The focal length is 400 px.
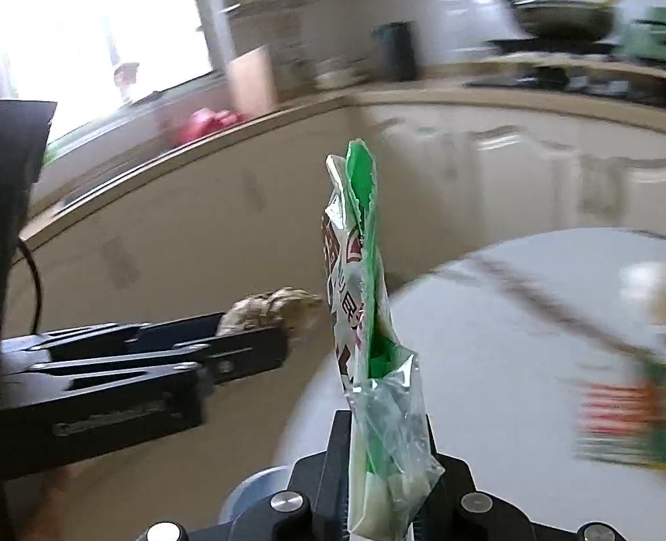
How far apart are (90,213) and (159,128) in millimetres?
668

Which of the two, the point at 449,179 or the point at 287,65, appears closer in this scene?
the point at 449,179

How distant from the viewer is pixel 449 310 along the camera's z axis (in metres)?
0.322

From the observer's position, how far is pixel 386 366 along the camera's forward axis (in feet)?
0.297

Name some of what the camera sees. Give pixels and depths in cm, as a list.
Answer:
- white round tabletop [513,359]: 25.9 cm
- upright white-and-green snack bag [363,320]: 9.2 cm

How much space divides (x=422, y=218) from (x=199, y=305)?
2.435ft

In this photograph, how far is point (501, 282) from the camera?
337 mm

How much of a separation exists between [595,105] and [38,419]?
90.4 cm

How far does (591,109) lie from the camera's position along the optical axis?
651 mm

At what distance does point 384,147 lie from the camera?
1.253 meters

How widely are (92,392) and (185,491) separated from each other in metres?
1.116

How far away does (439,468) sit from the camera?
74mm

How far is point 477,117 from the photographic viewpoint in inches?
35.94

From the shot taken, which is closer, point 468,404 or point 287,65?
point 468,404

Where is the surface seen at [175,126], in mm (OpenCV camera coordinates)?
(-622, -573, 1441)

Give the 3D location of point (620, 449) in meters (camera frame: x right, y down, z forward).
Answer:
(0.165, 0.100, 0.172)

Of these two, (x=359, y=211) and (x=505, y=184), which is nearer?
(x=359, y=211)

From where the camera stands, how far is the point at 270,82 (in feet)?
4.153
